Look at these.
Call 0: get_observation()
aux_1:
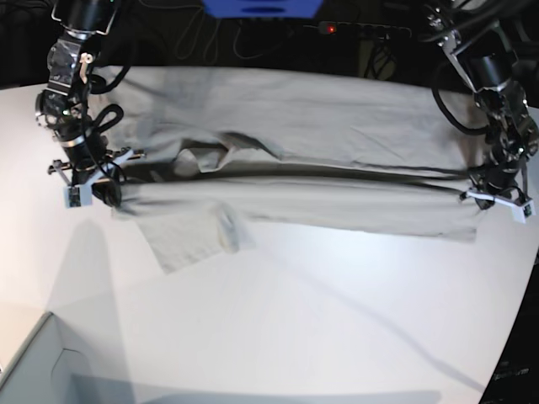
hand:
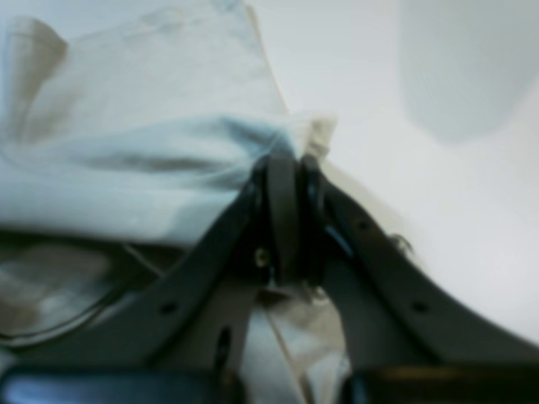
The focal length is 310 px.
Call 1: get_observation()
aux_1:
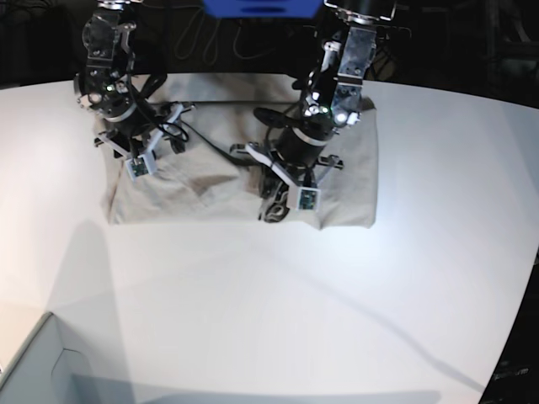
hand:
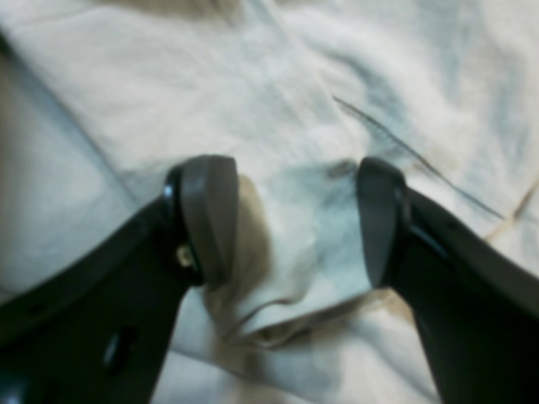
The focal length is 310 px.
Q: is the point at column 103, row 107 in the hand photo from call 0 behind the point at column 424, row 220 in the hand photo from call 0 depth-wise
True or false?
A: True.
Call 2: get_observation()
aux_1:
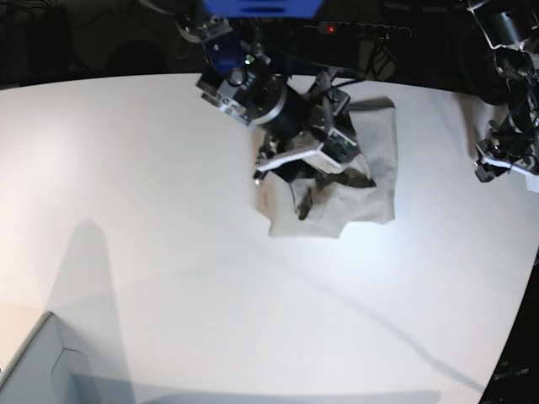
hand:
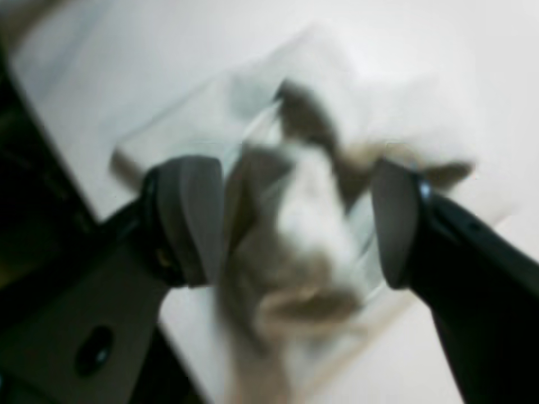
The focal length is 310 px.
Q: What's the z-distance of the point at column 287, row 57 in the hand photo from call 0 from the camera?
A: About 20.5 cm.
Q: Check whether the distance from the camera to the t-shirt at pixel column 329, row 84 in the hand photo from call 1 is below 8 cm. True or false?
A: False.
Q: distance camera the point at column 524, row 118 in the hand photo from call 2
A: About 26.8 cm.
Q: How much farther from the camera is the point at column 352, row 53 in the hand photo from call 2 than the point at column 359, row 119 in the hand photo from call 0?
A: 7.7 cm.
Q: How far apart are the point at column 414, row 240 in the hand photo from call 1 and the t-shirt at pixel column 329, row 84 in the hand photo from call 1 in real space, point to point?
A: About 6.5 cm.
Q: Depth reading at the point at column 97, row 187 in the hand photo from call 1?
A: About 11.6 cm.
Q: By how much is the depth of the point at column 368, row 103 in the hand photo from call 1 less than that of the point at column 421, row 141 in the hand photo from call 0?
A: 6.7 cm.
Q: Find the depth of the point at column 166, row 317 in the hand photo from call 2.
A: About 21.2 cm.
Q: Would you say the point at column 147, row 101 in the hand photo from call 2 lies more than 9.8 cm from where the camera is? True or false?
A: True.
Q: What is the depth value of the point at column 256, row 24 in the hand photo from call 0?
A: About 21.4 cm.
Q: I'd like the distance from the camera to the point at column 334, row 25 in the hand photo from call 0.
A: About 21.2 cm.
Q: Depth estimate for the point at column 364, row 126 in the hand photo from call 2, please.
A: About 24.7 cm.
